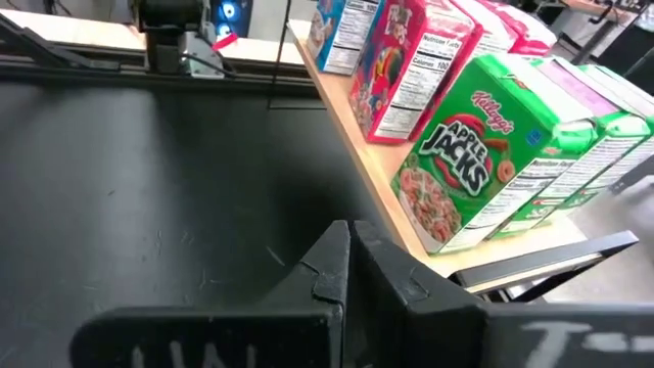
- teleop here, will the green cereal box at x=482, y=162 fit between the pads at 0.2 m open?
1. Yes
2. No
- 1
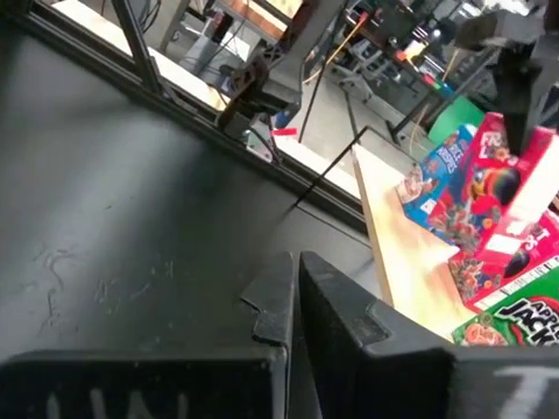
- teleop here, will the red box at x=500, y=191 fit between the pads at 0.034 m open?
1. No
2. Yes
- 1
